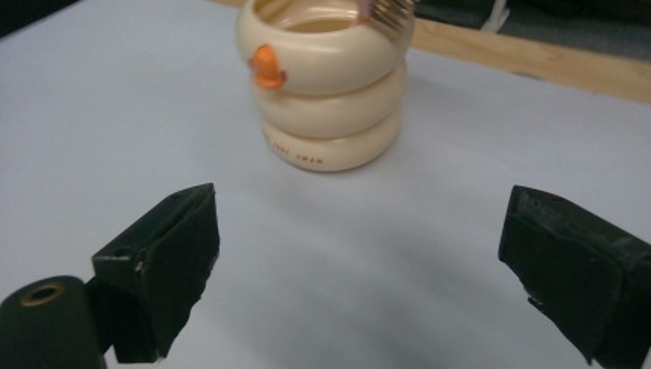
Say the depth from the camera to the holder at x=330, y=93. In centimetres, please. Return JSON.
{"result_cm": 18.1}
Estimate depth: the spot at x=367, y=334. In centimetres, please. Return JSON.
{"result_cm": 17.0}
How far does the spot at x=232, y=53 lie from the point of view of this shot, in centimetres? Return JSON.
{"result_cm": 34.5}
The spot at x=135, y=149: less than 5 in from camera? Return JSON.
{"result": false}
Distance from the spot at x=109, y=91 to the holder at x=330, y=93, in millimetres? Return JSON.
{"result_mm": 253}
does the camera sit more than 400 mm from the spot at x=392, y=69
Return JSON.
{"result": false}
